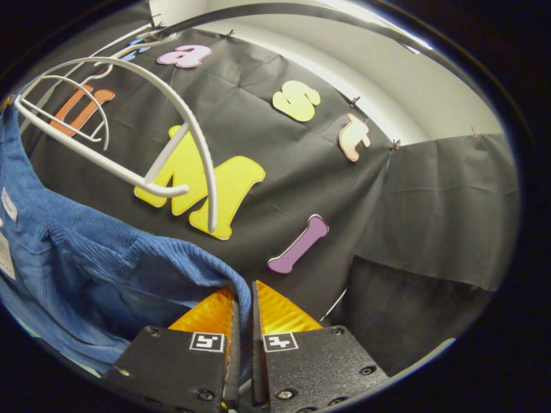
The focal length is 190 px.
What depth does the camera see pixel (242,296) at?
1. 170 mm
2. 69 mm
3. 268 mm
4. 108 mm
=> 4.
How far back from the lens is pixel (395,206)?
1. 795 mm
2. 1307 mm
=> 1.
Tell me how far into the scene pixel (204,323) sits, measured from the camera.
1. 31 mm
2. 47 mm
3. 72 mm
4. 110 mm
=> 3.
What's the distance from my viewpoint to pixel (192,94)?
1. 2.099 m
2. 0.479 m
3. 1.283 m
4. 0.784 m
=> 2.
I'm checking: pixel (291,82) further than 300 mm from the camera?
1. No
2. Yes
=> 2.
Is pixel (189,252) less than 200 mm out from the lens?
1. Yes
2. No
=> 1.
